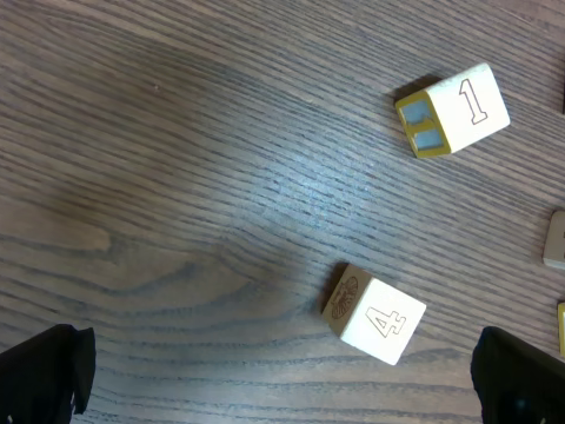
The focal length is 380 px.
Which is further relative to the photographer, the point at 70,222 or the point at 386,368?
the point at 386,368

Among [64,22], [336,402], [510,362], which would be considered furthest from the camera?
[336,402]

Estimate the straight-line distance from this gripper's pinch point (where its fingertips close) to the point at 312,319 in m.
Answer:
0.099

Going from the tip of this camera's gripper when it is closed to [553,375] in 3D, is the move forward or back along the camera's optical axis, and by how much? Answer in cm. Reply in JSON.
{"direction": "back", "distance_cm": 2.5}

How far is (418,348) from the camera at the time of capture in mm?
202

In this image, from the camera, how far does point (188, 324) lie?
0.180m

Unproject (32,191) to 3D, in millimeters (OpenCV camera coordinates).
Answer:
(-111, -9, 164)

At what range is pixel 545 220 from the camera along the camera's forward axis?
0.210 meters

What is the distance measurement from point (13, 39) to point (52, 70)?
2.0cm

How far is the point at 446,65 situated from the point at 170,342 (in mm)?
192

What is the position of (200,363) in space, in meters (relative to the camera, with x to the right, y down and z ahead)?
(-0.040, 0.073, 0.182)

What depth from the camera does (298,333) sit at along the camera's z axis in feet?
0.623

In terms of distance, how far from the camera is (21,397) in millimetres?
76

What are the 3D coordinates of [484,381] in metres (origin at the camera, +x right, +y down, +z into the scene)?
(0.045, 0.038, 0.087)

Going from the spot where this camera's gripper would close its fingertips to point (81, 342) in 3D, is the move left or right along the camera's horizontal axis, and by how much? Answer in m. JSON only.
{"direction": "left", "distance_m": 0.048}

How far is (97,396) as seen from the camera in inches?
6.86

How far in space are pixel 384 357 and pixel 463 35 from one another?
16.1cm

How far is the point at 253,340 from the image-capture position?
7.32 inches

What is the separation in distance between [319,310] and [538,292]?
4.87 inches

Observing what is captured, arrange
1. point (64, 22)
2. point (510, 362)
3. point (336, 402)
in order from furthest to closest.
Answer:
point (336, 402), point (64, 22), point (510, 362)

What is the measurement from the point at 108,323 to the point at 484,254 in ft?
0.630

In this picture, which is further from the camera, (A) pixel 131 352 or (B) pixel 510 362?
(A) pixel 131 352

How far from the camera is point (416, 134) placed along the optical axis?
0.609ft

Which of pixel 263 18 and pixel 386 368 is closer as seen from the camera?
pixel 263 18

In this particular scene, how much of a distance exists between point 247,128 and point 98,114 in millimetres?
67

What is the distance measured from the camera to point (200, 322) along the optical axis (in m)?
0.181

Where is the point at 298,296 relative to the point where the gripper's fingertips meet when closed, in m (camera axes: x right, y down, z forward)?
(0.012, 0.007, 0.094)
